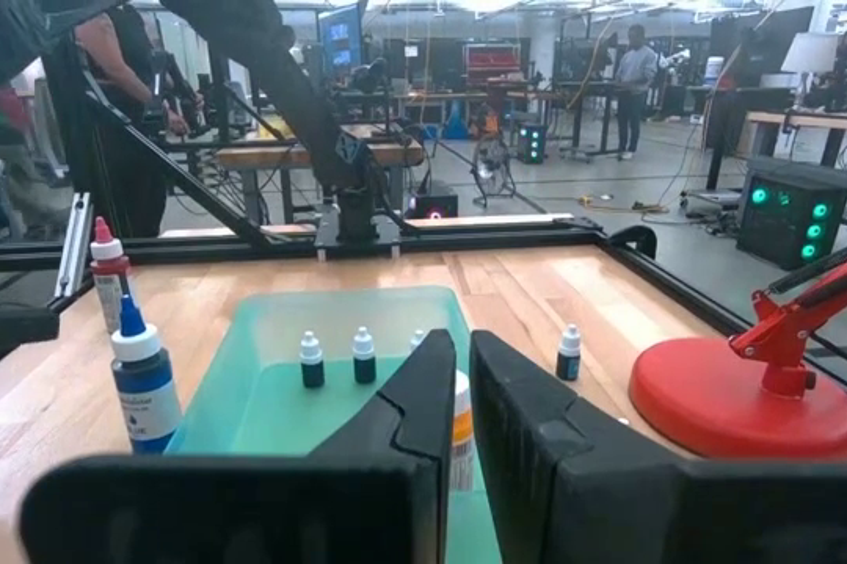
Relative to the camera, where is the tall blue bottle? Axes are x right, y down, z forward; units are inches.
(-5.9, 1.8, 11.0)

What are the coordinates, in inches, of the red lamp in a camera-centered frame with axes x right, y down, z forward?
(9.3, 3.2, 14.6)

